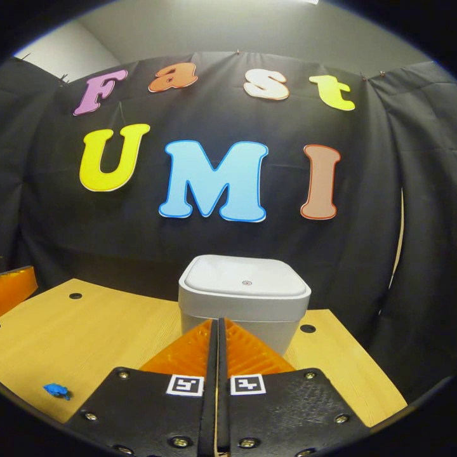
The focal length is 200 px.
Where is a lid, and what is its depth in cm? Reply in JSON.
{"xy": [249, 277], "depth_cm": 31.8}
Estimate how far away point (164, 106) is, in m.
0.612
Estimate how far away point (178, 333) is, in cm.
50.7
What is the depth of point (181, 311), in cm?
28.1
